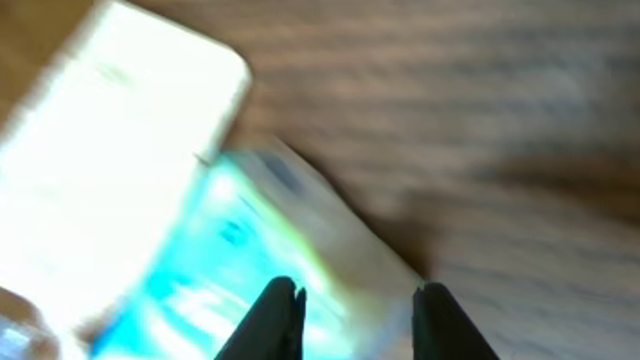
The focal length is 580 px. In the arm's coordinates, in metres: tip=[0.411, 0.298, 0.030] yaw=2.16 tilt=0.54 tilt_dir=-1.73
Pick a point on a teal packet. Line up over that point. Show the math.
Teal packet: pixel (266, 225)
Spot straight below the gripper: (446, 241)
Error right in the image ≈ -0.032 m
Error up in the image ≈ 0.007 m
Image right, in the arm's axes = (cos(yaw), sin(yaw)) = (cos(2.16), sin(2.16)) = (-0.556, 0.831)
Image up, in the arm's axes = (-sin(yaw), cos(yaw)) = (-0.831, -0.556)
Move = error right * image right + error up * image up = -0.032 * (-0.556, 0.831) + 0.007 * (-0.831, -0.556) = (0.012, -0.030) m
Target = tip + move = (0.411, 0.298) + (0.012, -0.030) = (0.423, 0.268) m
Distance to move = sqrt(0.012^2 + (-0.030)^2) = 0.032 m
Lined up before the move (within 0.02 m)? 0.032 >= 0.02, so no
